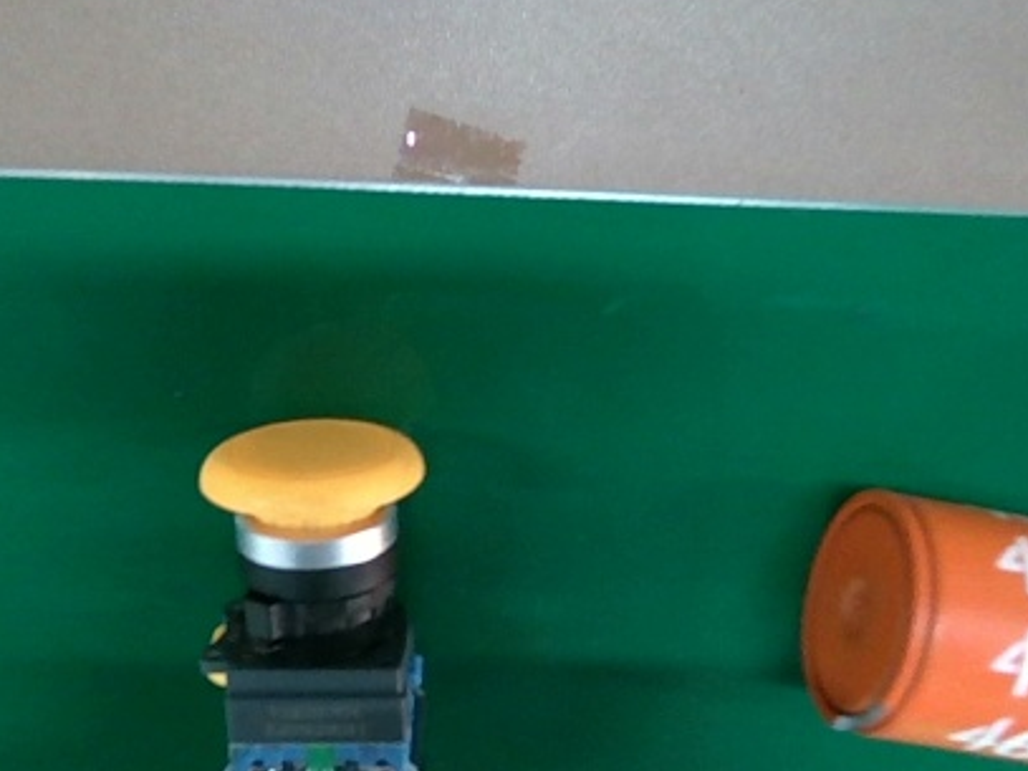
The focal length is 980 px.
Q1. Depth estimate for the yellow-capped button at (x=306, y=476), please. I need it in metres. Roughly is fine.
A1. 0.17

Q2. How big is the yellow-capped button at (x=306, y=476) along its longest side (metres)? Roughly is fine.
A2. 0.04

